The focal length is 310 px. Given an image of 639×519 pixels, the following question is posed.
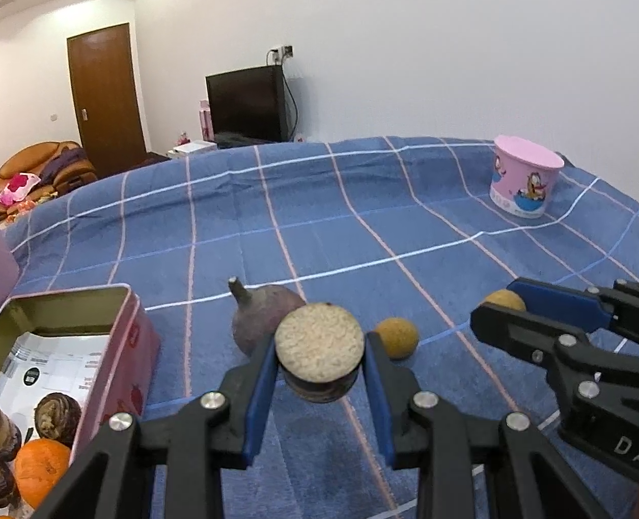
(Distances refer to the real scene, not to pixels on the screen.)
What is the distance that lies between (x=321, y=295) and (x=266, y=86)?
5.012ft

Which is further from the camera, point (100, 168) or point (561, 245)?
point (100, 168)

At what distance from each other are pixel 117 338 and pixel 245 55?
2.047 m

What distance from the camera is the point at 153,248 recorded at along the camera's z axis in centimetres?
29.8

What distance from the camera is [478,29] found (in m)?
0.735

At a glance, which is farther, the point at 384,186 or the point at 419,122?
the point at 419,122

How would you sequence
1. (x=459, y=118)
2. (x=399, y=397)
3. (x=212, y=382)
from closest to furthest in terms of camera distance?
(x=399, y=397) → (x=212, y=382) → (x=459, y=118)

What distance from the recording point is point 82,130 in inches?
111.29

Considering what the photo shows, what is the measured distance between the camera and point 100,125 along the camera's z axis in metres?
3.002

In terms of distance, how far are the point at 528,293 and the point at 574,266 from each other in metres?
0.201

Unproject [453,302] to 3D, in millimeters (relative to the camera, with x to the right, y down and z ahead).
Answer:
(101, 32, 217)

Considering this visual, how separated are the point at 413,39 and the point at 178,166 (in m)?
1.073

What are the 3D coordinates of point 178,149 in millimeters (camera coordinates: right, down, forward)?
(-988, -774, 1938)

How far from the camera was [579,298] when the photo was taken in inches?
4.15

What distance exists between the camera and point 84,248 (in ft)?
0.969

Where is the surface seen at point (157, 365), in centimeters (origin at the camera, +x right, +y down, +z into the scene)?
(-10.8, 7.0, 17.8)

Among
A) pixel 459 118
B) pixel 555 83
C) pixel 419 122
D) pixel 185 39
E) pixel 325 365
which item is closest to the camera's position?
pixel 325 365

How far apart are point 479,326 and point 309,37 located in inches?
63.40

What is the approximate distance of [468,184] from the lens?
39.5 centimetres

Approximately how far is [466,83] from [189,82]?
2372mm

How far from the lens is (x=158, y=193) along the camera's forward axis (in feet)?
1.078

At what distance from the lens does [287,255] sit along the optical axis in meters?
0.280
